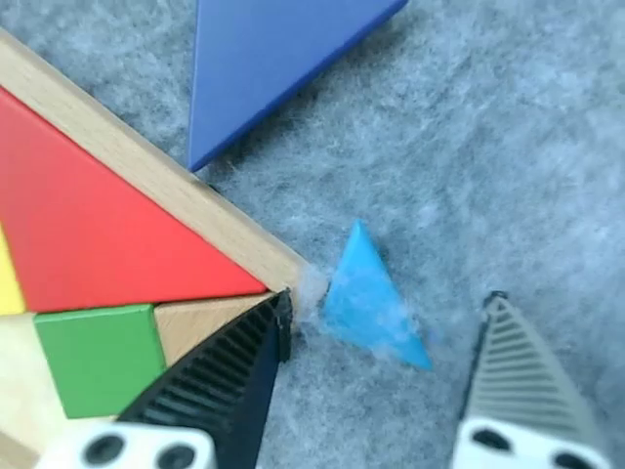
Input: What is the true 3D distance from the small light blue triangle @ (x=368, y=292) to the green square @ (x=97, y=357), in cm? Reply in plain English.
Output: The estimated distance from the green square to the small light blue triangle @ (x=368, y=292) is 8.0 centimetres.
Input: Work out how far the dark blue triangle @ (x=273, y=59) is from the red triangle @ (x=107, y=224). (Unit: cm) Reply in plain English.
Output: The straight-line distance between the dark blue triangle @ (x=273, y=59) and the red triangle @ (x=107, y=224) is 6.0 centimetres.
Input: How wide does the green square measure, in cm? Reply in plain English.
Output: The green square is approximately 3.5 centimetres in width.
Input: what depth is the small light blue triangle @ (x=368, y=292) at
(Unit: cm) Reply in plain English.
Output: The estimated depth of the small light blue triangle @ (x=368, y=292) from the camera is 11.8 centimetres.
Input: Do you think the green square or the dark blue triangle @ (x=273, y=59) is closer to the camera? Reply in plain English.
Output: For the green square versus the dark blue triangle @ (x=273, y=59), closer to the camera is the dark blue triangle.
